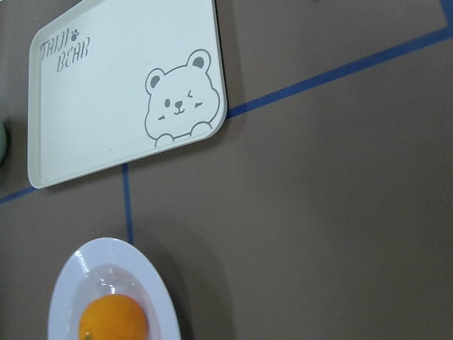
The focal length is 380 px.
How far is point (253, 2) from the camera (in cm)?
40.8
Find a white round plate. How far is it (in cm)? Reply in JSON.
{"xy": [106, 266], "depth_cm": 43.9}
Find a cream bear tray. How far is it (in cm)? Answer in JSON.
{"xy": [126, 79], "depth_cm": 50.3}
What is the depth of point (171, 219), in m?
0.429
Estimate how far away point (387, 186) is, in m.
0.307
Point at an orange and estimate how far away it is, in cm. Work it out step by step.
Pixel: (113, 317)
Edge pixels: (81, 317), (145, 317)
Size in pixels = 145 - 81 = 64 px
Real size ≈ 6.6 cm
Depth = focal length * real size / size in pixels = 380 * 6.6 / 64 = 39.2 cm
